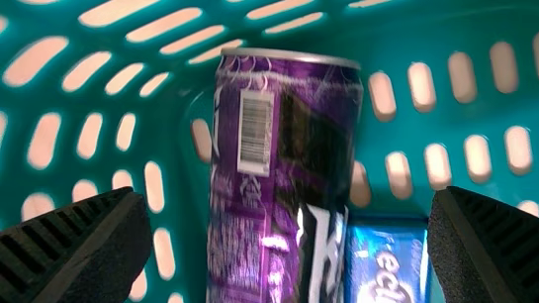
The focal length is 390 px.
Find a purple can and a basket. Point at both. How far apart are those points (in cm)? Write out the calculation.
Purple can: at (267, 230), depth ≈ 13.5 cm
Basket: at (494, 22), depth ≈ 16.3 cm
Gap in the image plane ≈ 12.5 cm
Depth gap = 16.3 − 13.5 = 2.8 cm
Distance = √(gap in the image plane² + depth gap²) = √(12.5² + 2.8²) = 12.8 cm
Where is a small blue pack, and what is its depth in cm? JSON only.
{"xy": [386, 299], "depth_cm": 16.8}
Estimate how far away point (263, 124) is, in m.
0.128
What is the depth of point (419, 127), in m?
0.175
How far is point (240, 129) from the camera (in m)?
0.130
